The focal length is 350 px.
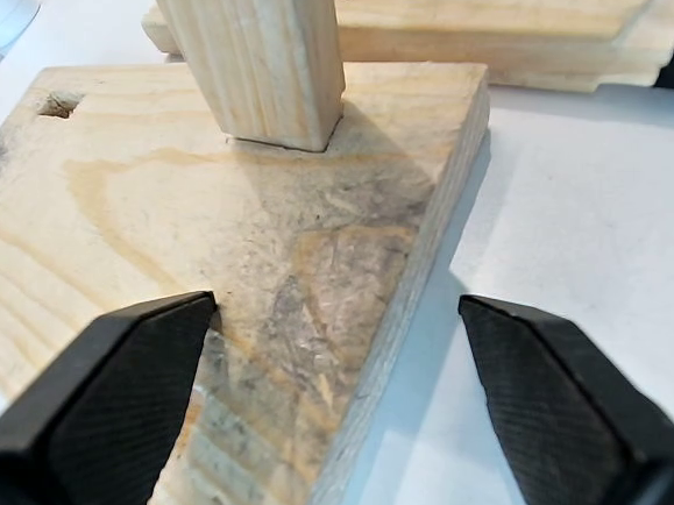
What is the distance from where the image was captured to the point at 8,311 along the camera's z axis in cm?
11.9

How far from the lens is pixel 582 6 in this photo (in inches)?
4.58

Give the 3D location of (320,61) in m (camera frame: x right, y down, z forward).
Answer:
(-0.004, -0.052, 0.101)

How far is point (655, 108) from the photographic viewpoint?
11.8 cm

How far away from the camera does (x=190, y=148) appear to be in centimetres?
12.2

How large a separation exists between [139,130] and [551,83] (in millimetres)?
149

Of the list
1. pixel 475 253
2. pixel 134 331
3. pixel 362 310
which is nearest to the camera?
pixel 134 331

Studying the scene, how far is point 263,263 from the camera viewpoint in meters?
0.104

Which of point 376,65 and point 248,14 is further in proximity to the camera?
point 376,65

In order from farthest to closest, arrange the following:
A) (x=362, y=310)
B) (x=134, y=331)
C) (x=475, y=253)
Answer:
1. (x=475, y=253)
2. (x=362, y=310)
3. (x=134, y=331)

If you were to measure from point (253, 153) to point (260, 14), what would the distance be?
0.039 metres

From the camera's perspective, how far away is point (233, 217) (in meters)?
0.114

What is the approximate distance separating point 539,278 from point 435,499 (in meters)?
0.068

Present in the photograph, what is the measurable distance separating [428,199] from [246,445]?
78 millimetres

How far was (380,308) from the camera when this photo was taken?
0.283 feet

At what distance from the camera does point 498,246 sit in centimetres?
11.2

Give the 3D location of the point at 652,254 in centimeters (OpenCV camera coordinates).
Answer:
(8.8, 0.1, 10.0)

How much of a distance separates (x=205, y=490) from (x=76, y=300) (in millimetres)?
73

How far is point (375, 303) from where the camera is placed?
0.087 meters

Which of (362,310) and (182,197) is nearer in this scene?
(362,310)

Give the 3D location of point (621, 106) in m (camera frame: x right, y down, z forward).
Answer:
(0.095, -0.048, 0.122)

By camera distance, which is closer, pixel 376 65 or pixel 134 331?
pixel 134 331

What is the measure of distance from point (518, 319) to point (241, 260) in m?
0.076
